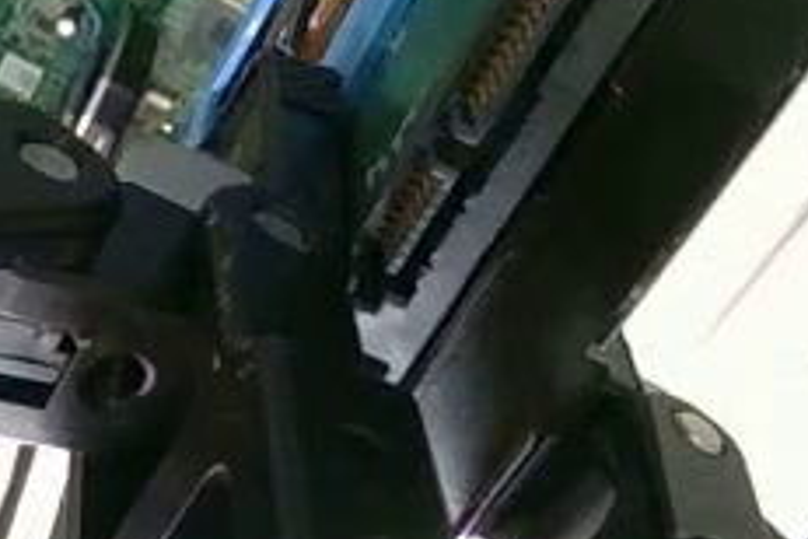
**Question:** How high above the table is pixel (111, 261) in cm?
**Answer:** 32.0 cm

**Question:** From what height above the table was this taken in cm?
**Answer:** 41.9 cm

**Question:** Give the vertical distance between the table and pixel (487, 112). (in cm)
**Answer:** 30.8 cm

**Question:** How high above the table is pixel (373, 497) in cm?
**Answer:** 35.3 cm

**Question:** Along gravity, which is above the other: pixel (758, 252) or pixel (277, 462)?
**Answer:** Pixel (277, 462)

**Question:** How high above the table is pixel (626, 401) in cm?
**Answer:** 31.3 cm

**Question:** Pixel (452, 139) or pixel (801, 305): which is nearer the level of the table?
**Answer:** Pixel (801, 305)

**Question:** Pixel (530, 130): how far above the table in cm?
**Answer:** 30.9 cm

